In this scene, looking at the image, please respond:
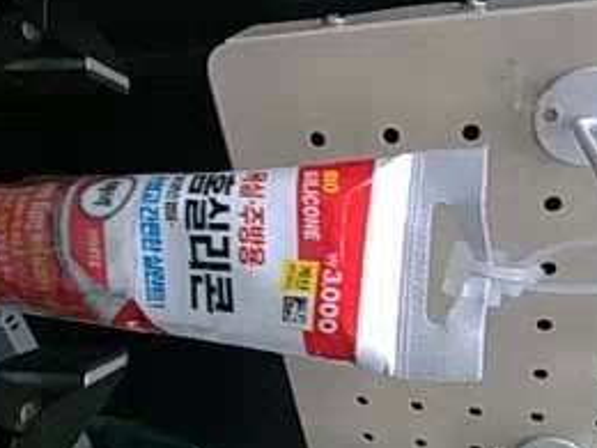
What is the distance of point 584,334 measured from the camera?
19.9cm

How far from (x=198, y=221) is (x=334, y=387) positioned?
0.568 ft

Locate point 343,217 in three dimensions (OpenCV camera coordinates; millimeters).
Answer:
(10, -2, 108)

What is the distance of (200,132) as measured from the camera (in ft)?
0.805

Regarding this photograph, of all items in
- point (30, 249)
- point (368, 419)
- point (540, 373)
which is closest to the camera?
point (30, 249)

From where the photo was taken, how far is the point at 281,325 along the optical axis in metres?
0.112

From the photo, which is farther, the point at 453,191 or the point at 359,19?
the point at 359,19

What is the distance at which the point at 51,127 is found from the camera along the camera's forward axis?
10.94 inches

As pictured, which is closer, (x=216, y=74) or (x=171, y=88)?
(x=216, y=74)

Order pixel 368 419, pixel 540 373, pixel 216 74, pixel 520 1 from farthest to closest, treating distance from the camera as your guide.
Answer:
pixel 368 419 → pixel 540 373 → pixel 216 74 → pixel 520 1

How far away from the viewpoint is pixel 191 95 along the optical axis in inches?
9.39

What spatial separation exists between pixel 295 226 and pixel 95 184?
0.202ft

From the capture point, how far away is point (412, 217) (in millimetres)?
105

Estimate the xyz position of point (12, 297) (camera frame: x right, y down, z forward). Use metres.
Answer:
(-0.078, 0.020, 0.144)

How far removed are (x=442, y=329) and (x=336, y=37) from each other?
114mm

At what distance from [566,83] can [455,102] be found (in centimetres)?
3.6

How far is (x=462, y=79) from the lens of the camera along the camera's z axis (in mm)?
166

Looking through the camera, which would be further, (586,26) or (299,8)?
(299,8)

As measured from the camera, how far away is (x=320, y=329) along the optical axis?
0.356ft

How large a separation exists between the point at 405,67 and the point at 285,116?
50 mm

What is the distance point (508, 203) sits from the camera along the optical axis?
0.597 ft

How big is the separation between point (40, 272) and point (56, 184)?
0.082 ft

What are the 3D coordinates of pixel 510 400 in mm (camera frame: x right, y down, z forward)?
(102, 85, 230)
